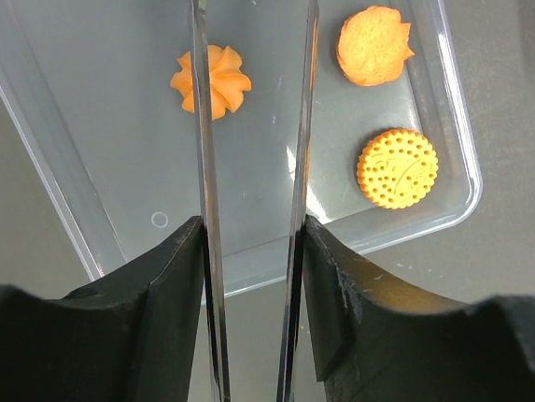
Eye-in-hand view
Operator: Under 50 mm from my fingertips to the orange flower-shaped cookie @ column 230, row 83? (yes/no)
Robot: no
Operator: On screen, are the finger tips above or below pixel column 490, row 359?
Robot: above
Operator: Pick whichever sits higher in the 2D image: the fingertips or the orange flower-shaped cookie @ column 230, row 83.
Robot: the orange flower-shaped cookie @ column 230, row 83
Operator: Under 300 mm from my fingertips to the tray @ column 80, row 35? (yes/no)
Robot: yes
